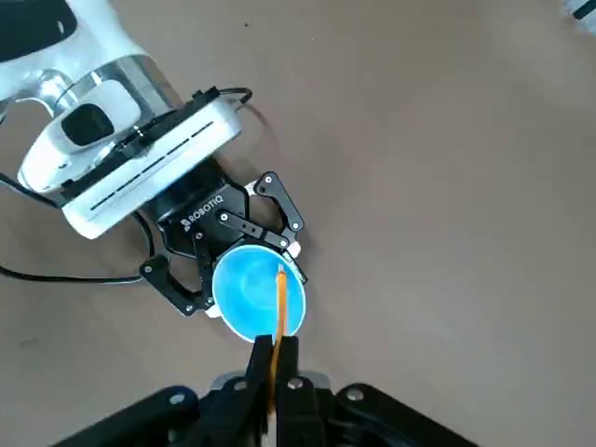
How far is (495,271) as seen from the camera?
37.5cm

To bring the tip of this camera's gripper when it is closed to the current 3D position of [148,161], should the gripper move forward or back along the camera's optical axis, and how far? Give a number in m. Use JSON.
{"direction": "forward", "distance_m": 0.050}

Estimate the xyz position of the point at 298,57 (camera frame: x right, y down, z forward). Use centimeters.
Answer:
(-0.1, -17.6, 37.8)

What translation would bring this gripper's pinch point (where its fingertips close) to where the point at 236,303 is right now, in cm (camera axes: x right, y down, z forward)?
(-4.6, 1.3, 15.8)

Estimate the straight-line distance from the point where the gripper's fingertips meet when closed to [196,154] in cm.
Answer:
12.3

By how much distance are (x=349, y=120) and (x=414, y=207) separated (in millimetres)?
113

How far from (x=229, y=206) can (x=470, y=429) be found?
0.335m

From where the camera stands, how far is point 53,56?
0.226 m

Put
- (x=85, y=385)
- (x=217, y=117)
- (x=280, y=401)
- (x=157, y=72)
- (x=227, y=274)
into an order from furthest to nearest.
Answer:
(x=85, y=385) → (x=227, y=274) → (x=157, y=72) → (x=217, y=117) → (x=280, y=401)

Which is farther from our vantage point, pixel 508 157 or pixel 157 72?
pixel 508 157

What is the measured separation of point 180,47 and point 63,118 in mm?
204

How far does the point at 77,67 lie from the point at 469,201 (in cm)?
36.2

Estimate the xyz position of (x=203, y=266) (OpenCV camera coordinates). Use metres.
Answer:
(-0.078, 0.034, 0.295)

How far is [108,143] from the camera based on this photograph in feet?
0.749

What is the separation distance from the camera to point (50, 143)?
8.20 inches

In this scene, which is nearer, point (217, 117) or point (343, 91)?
point (217, 117)

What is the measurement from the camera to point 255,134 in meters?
0.374

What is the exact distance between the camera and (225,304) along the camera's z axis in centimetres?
29.4

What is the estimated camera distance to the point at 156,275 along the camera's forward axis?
0.960 feet

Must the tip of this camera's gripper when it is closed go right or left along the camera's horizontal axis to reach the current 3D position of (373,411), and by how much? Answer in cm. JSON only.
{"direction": "right", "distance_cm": 2.8}

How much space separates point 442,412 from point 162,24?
0.498 meters

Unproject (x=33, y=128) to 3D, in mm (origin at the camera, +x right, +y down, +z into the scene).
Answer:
(-274, -99, 370)

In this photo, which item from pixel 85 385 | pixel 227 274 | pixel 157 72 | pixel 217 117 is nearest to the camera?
pixel 217 117

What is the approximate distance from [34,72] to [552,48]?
18.68 inches

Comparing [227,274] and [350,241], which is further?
[350,241]

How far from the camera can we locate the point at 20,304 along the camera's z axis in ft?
1.198

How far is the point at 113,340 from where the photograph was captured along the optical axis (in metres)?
0.366
